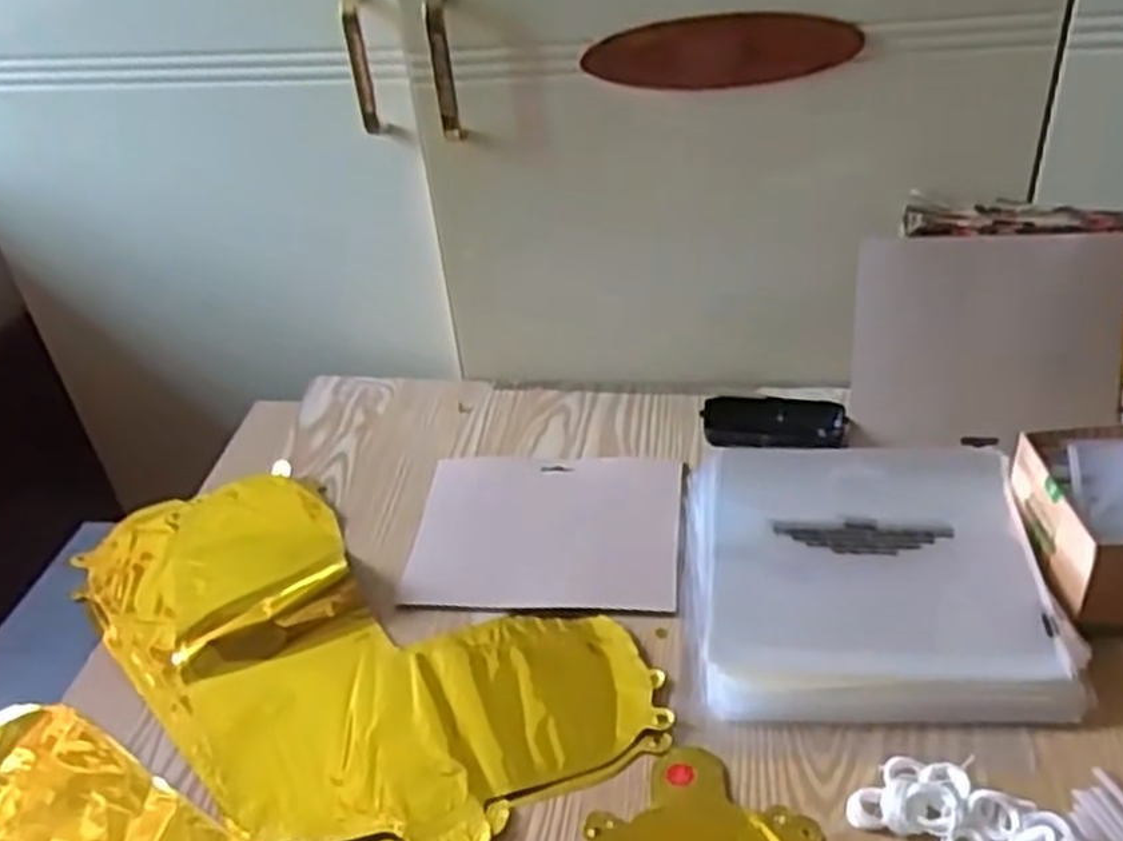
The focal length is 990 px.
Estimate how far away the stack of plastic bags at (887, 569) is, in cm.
64.6
